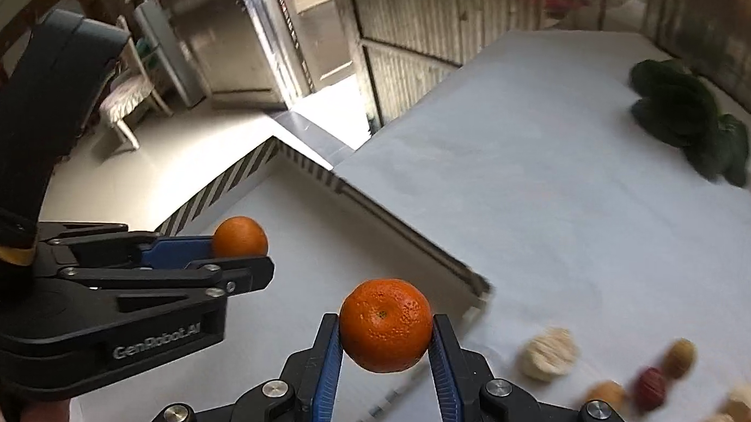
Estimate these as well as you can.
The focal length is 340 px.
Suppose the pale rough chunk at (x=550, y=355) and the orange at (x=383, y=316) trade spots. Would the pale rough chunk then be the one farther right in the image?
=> No.
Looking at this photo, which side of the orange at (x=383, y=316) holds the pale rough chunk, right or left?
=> Right.
